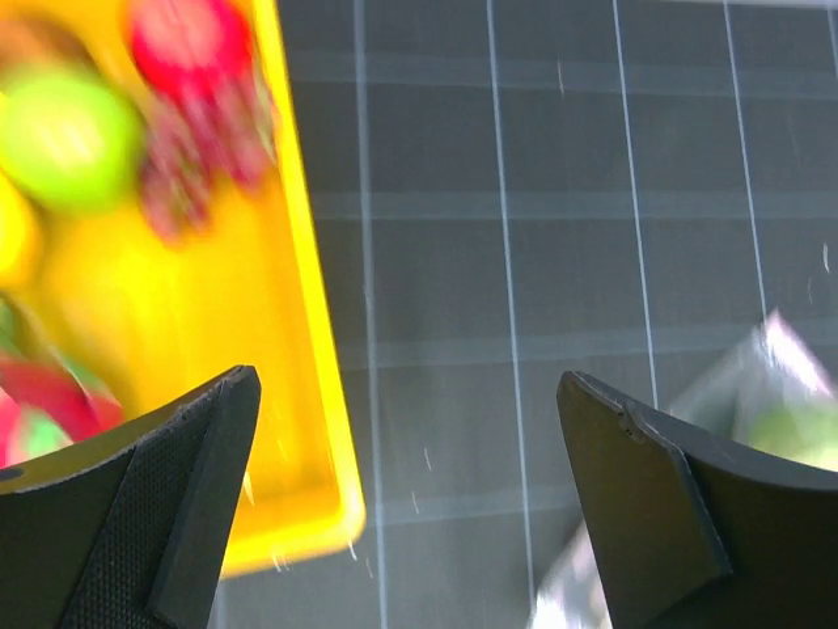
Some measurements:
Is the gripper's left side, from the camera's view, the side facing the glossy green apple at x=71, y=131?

yes

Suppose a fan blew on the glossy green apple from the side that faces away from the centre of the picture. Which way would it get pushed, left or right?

right

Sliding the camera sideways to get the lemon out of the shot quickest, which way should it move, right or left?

right

